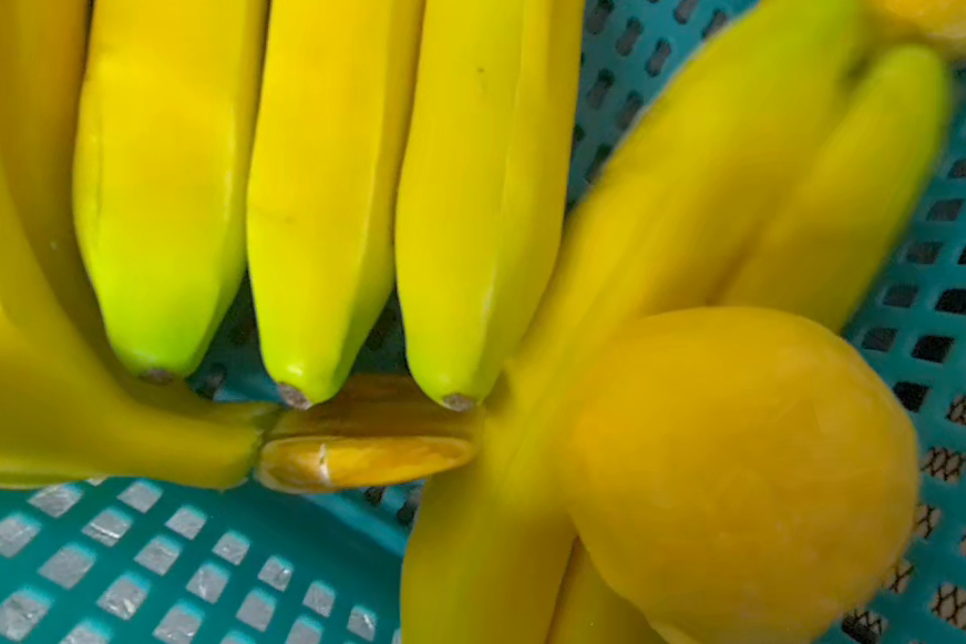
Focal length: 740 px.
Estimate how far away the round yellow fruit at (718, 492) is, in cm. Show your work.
Actual span ≈ 5.1 cm
Edge pixels: (622, 596), (853, 349)
Span in pixels = √((853 − 622)² + (596 − 349)²) = 338 px
Depth = focal length × actual span / span in pixels = 740 × 5.1 / 338 = 11.2 cm
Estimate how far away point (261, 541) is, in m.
0.159
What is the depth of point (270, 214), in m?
0.134
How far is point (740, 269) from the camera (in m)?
0.150
